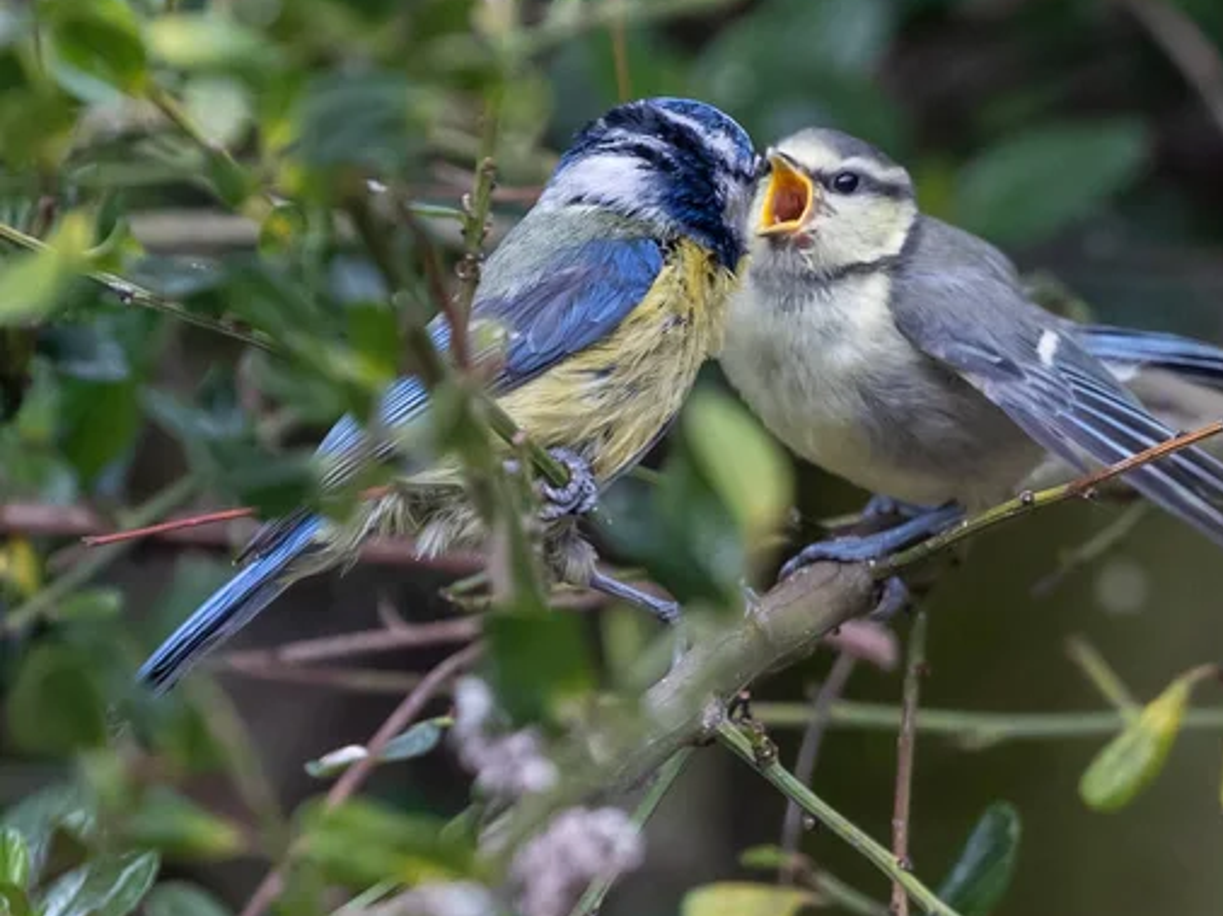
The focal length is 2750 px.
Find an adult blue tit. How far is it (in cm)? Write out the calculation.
Location: (557, 349)
Edge pixels: (155, 687), (750, 146)
Apparent size = sqrt((750 - 155)**2 + (687 - 146)**2) = 804 px
Actual size ~ 11.3 cm
Depth = focal length * actual size / apparent size = 2750 * 11.3 / 804 = 38.7 cm
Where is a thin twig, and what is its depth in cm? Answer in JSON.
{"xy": [1134, 462], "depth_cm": 31.1}
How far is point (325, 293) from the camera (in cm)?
25.4
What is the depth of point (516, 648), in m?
0.240
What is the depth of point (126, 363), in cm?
33.2
